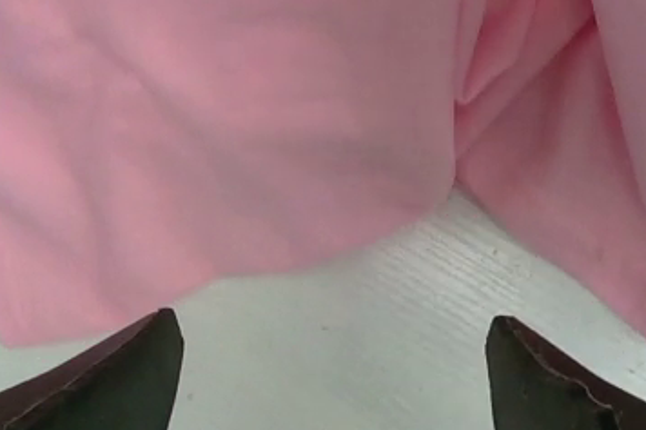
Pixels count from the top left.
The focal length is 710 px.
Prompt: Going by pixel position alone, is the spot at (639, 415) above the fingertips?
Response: no

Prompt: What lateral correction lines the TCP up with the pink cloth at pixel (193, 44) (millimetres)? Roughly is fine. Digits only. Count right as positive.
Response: -56

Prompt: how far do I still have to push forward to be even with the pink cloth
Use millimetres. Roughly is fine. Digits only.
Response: 139

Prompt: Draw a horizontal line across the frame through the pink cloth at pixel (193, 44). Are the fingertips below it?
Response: yes

